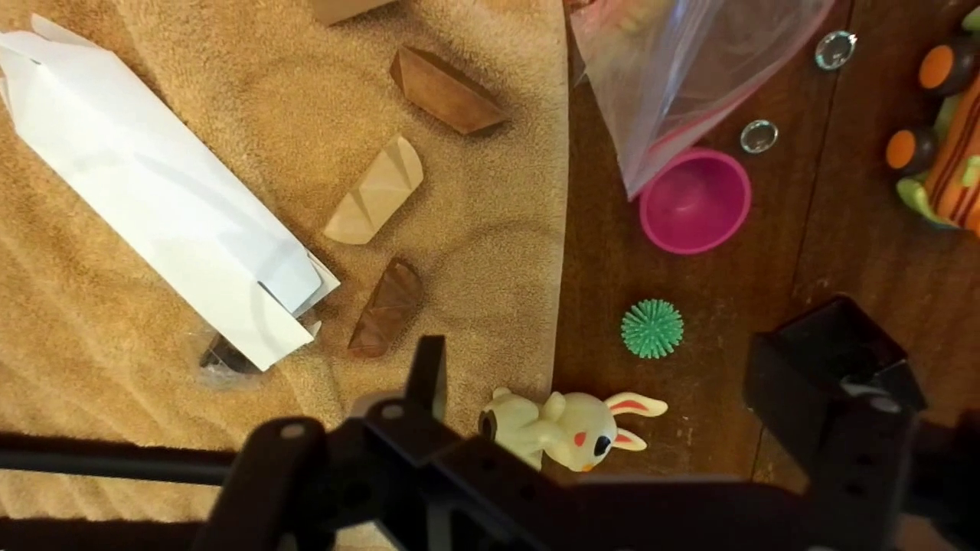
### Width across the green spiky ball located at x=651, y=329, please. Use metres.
0.040 metres

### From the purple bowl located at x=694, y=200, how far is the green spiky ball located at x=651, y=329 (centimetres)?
8.3 centimetres

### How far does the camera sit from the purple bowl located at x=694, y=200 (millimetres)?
335 millimetres

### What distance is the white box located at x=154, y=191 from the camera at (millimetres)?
260 millimetres

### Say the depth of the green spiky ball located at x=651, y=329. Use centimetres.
35.5 centimetres

